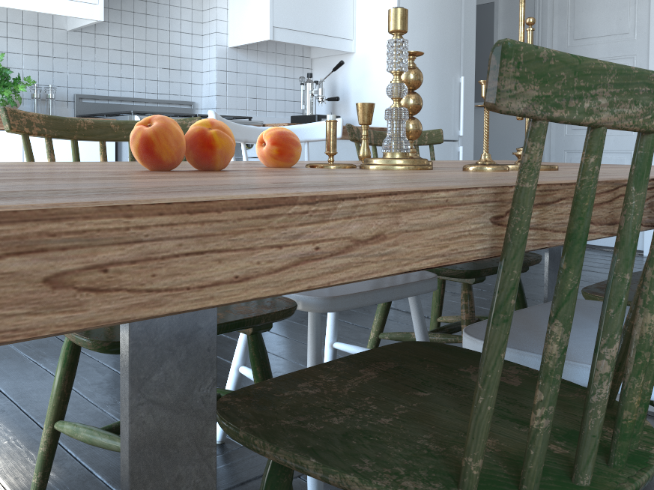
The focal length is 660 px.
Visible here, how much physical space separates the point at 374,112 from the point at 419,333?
7.53ft

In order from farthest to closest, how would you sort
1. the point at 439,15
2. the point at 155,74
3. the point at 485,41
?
the point at 485,41, the point at 439,15, the point at 155,74

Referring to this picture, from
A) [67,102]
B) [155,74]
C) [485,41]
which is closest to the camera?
[67,102]

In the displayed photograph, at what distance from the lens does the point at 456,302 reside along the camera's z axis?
11.0 feet

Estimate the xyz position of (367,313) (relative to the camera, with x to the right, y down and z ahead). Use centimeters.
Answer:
(18, 31, 309)

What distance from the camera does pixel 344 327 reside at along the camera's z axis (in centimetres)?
285

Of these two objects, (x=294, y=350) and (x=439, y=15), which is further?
(x=439, y=15)

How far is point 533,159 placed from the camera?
495 millimetres

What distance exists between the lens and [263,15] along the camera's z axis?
11.2ft

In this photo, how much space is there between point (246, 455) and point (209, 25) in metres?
2.68

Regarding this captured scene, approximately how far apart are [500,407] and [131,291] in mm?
586

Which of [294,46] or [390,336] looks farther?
[294,46]

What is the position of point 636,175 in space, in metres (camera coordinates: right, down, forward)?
(0.26, -0.06, 0.55)

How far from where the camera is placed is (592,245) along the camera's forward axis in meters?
5.63

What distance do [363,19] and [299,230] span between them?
3591mm

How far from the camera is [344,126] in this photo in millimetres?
3389

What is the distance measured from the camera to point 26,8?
8.80 ft

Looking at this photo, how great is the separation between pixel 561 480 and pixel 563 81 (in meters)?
0.38

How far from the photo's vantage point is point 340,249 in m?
0.44

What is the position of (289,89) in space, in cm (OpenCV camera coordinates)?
(-23, -96, 400)

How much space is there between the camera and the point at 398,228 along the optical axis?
0.48 meters

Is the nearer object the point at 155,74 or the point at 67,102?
the point at 67,102

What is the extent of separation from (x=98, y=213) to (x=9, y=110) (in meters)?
1.09
